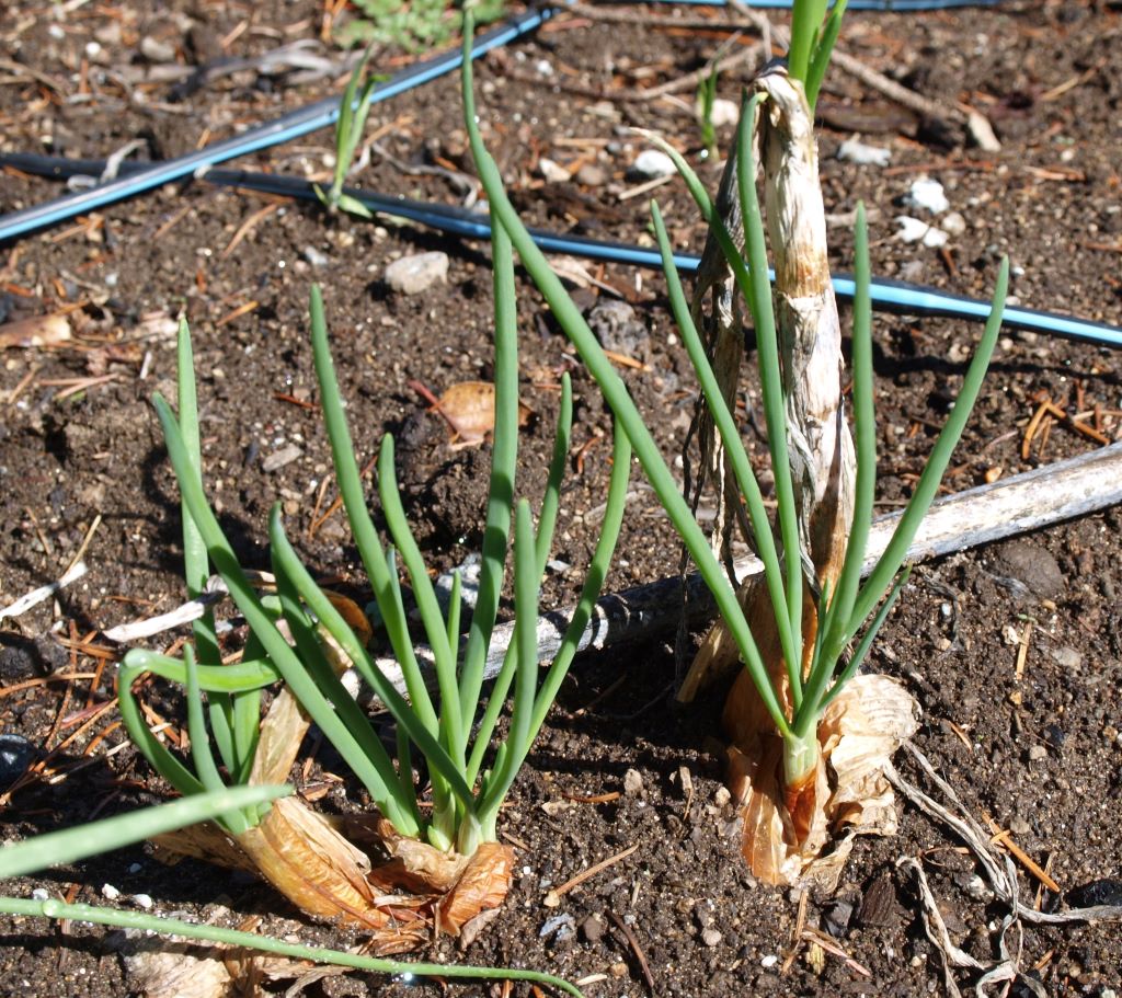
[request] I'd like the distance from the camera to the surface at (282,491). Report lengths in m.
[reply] 0.772
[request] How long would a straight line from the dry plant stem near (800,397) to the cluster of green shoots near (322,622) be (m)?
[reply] 0.165
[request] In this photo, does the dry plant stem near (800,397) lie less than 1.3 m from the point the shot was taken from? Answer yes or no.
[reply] yes
